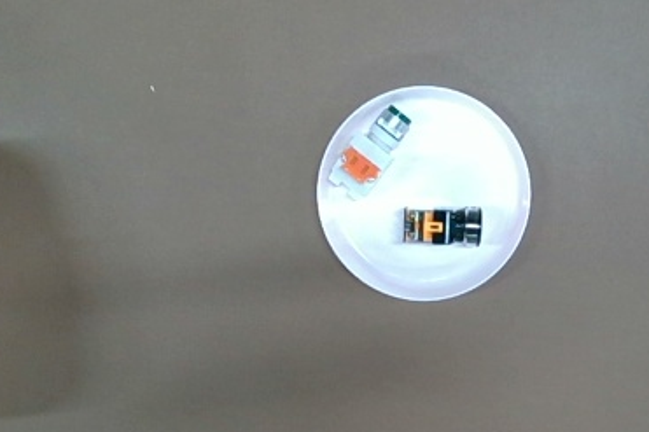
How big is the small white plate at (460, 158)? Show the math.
Physical span ≈ 18.4 cm
Opposite edges: (424, 86), (424, 299)
Span in the image = 299 - 86 = 213 px
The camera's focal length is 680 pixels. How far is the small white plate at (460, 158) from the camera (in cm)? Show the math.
Distance from the camera = focal length · physical span / span in the image = 680 · 18.4 / 213 = 58.7 cm
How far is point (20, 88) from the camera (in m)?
0.595
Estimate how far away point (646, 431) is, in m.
0.628
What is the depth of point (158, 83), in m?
0.591
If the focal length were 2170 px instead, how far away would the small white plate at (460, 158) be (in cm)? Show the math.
Distance from the camera = focal length · physical span / span in the image = 2170 · 18.4 / 213 = 187.5 cm
